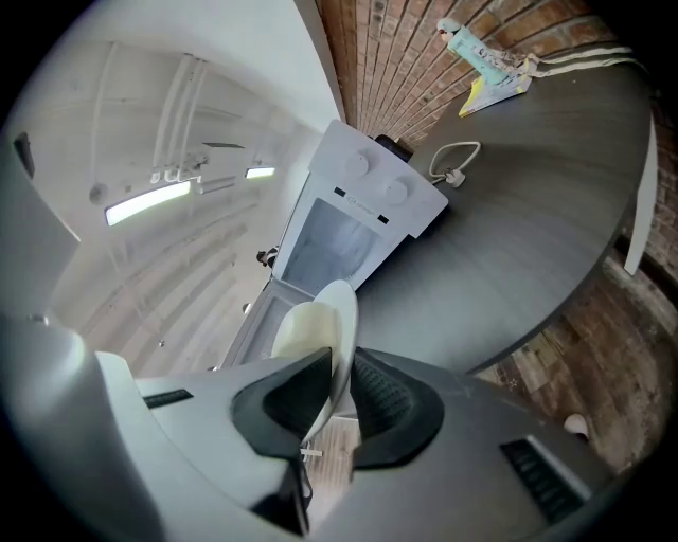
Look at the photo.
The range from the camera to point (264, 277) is 510.2 centimetres.
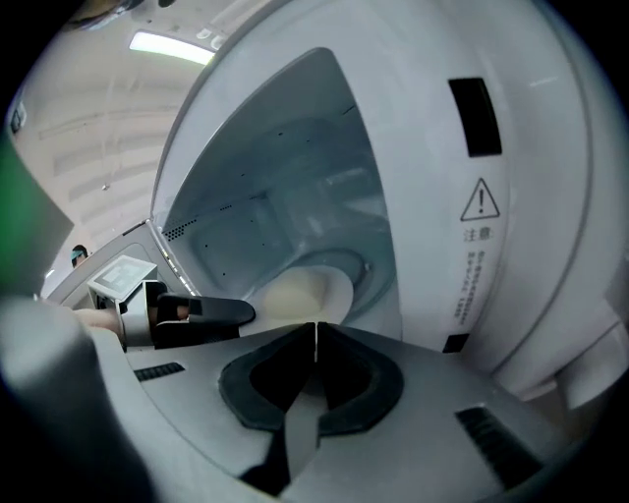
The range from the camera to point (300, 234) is 40.5 centimetres.
